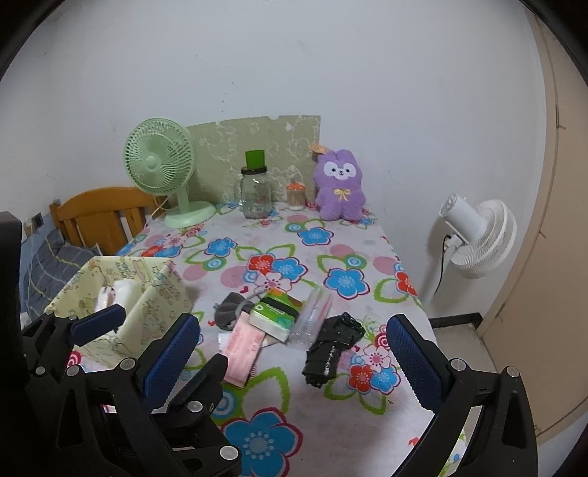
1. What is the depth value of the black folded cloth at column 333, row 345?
It's 242 mm away.
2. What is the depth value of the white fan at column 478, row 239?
It's 526 mm away.
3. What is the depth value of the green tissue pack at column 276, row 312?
It's 275 mm away.
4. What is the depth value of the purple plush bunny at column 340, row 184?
It's 575 mm away.
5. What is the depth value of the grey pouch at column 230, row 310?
It's 294 mm away.
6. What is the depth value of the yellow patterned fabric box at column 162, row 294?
It's 255 mm away.
